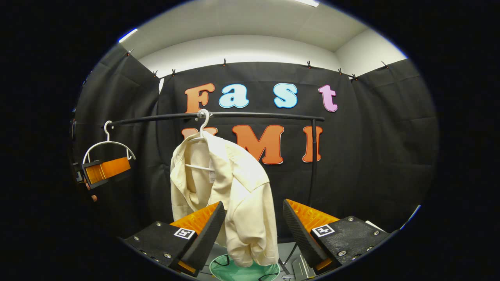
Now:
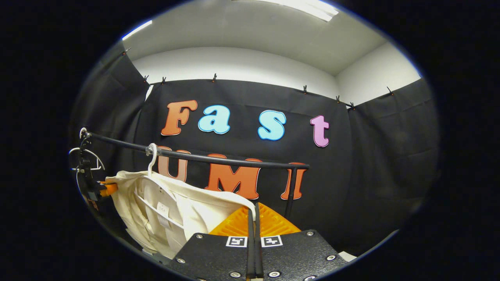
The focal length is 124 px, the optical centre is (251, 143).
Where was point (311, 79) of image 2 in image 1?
[313, 55]
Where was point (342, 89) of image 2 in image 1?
[342, 62]
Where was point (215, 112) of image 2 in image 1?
[232, 90]
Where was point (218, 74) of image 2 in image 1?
[227, 58]
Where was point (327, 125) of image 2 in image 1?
[334, 93]
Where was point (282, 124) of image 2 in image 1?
[294, 93]
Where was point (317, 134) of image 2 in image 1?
[326, 101]
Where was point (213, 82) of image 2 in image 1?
[224, 66]
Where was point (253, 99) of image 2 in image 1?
[265, 76]
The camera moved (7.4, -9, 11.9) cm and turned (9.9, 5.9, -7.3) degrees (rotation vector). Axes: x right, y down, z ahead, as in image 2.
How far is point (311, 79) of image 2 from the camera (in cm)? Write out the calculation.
Same point in image 1: (313, 55)
Lens distortion: too large to triangulate
Depth by eye ~ 148.9 cm
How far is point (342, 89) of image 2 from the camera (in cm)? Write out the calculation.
Same point in image 1: (342, 62)
Lens distortion: too large to triangulate
Depth by eye ~ 156.4 cm
